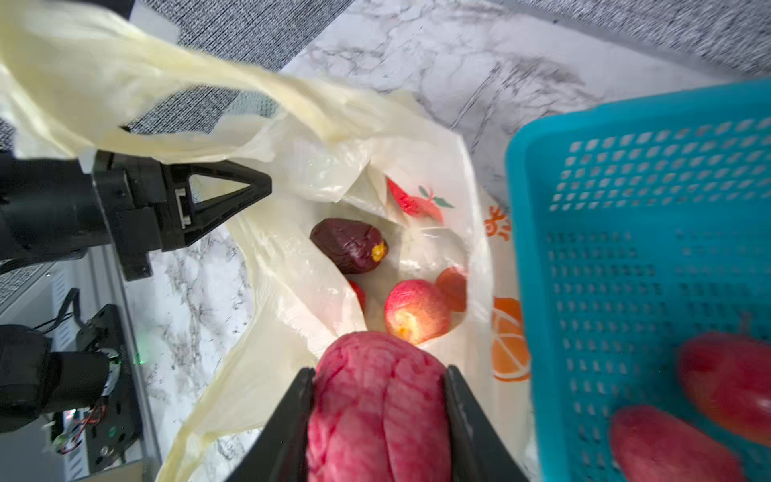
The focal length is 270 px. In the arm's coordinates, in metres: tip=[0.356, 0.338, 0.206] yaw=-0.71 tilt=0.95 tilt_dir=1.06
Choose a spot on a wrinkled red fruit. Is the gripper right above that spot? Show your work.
Wrinkled red fruit: pixel (378, 425)
Spot straight below the gripper: (379, 390)
Gap right in the picture ≈ 0.006 m
Gap up in the picture ≈ -0.007 m
Picture right, in the arm's axes = (cos(yaw), sin(yaw)) = (cos(-0.71), sin(-0.71)) = (0.758, -0.652)
Picture up, in the arm's axes = (-sin(yaw), cos(yaw)) = (0.652, 0.758)
Move = gap right × picture right + gap up × picture up = 0.006 × (0.758, -0.652) + (-0.007) × (0.652, 0.758) = (0.000, -0.009) m
Goal = tip + move = (0.356, 0.338) + (0.000, -0.009) = (0.356, 0.329) m
Distance to move = √(0.000² + (-0.009)²) = 0.009 m
Lined up (within 0.02 m)? 0.009 < 0.02, so yes
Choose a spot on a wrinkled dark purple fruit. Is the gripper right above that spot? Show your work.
Wrinkled dark purple fruit: pixel (351, 243)
Spot straight below the gripper: (379, 390)
Gap right in the picture ≈ -0.063 m
Gap up in the picture ≈ 0.117 m
Picture right, in the arm's axes = (cos(yaw), sin(yaw)) = (cos(-0.71), sin(-0.71)) = (0.758, -0.652)
Picture up, in the arm's axes = (-sin(yaw), cos(yaw)) = (0.652, 0.758)
Move = gap right × picture right + gap up × picture up = -0.063 × (0.758, -0.652) + 0.117 × (0.652, 0.758) = (0.029, 0.130) m
Goal = tip + move = (0.356, 0.338) + (0.029, 0.130) = (0.385, 0.468) m
Distance to move = √(0.029² + 0.130²) = 0.133 m
Lined up (within 0.02 m)? 0.133 ≥ 0.02, so no
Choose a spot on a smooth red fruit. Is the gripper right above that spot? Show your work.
Smooth red fruit: pixel (662, 450)
Spot straight below the gripper: (379, 390)
Gap right in the picture ≈ 0.140 m
Gap up in the picture ≈ -0.031 m
Picture right, in the arm's axes = (cos(yaw), sin(yaw)) = (cos(-0.71), sin(-0.71)) = (0.758, -0.652)
Picture up, in the arm's axes = (-sin(yaw), cos(yaw)) = (0.652, 0.758)
Move = gap right × picture right + gap up × picture up = 0.140 × (0.758, -0.652) + (-0.031) × (0.652, 0.758) = (0.086, -0.115) m
Goal = tip + move = (0.356, 0.338) + (0.086, -0.115) = (0.442, 0.223) m
Distance to move = √(0.086² + (-0.115)²) = 0.144 m
Lined up (within 0.02 m)? 0.144 ≥ 0.02, so no
